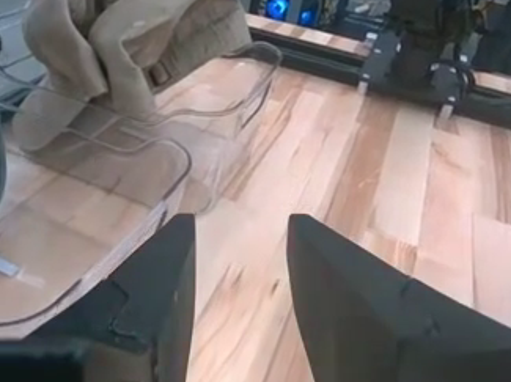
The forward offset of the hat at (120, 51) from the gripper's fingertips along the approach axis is 26.5 cm.
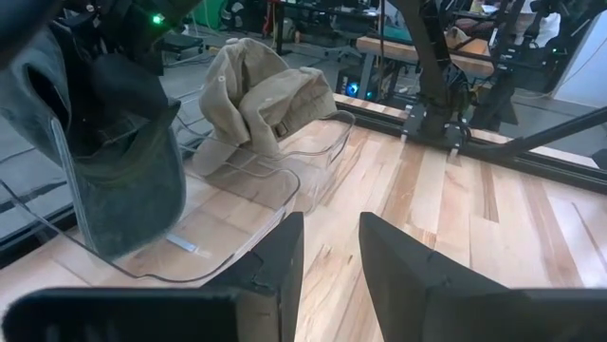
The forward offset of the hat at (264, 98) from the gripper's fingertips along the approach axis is 28.4 cm.
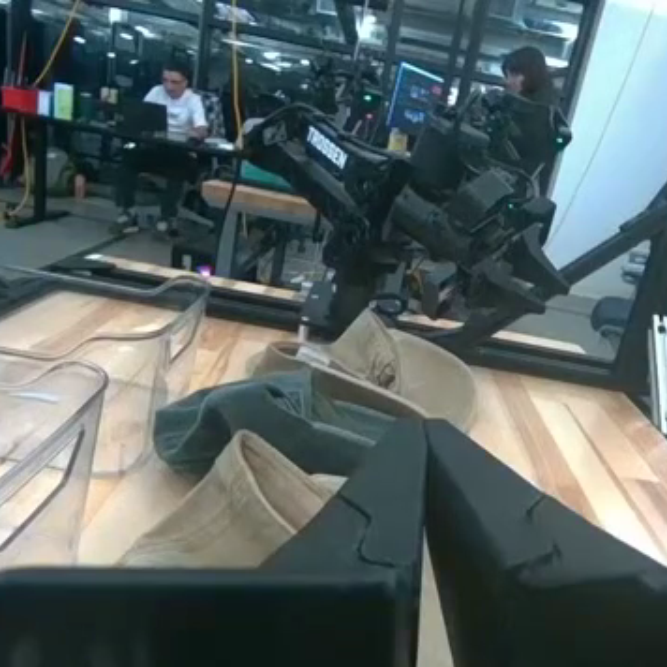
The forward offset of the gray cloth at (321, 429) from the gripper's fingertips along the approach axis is 22.4 cm.
